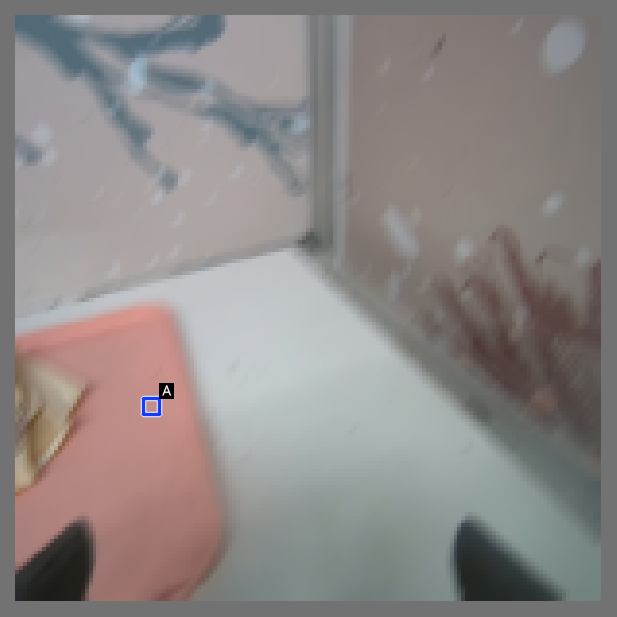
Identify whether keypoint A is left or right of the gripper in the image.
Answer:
left
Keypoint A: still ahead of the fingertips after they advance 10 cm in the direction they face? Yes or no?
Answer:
yes
